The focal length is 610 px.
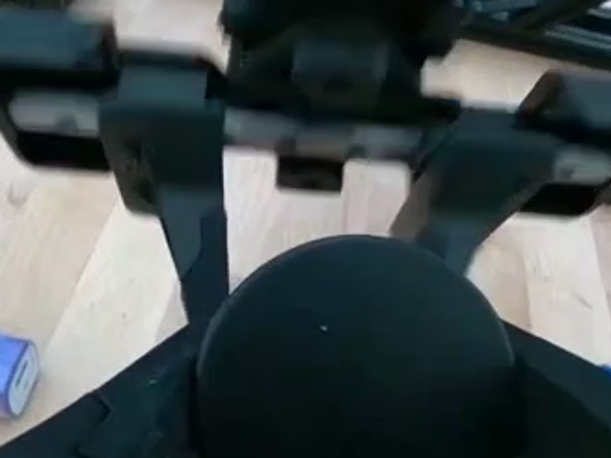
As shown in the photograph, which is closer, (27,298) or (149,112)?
(149,112)

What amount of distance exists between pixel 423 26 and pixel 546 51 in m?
0.394

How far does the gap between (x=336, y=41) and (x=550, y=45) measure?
40.9 centimetres

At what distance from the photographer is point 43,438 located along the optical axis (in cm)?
6.2

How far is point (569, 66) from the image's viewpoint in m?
0.504

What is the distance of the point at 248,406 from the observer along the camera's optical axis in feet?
0.273

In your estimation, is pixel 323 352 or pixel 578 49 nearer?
pixel 323 352

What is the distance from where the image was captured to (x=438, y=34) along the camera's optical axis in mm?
155

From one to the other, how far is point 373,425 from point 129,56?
111 millimetres

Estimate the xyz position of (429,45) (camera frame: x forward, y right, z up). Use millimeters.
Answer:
(156, 32, 47)

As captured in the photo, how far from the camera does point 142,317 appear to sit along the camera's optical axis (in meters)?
0.290

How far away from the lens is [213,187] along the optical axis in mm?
151

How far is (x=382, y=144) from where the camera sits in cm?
16.5

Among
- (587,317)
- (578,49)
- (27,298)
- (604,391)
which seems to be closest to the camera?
(604,391)

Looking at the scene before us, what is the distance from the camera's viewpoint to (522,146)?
148mm

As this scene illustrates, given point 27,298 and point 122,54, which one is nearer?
point 122,54

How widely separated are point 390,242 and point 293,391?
0.025 meters

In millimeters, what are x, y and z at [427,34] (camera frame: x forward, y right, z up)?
(154, 31, 49)

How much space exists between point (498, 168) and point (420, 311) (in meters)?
0.075

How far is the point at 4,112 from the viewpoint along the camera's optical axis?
0.503ft

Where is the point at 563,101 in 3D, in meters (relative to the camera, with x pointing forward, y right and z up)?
(0.150, 0.063, 0.031)

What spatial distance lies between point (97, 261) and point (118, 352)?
0.179 ft

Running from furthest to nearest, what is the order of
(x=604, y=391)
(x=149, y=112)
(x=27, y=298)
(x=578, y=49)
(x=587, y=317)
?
(x=578, y=49) → (x=587, y=317) → (x=27, y=298) → (x=149, y=112) → (x=604, y=391)
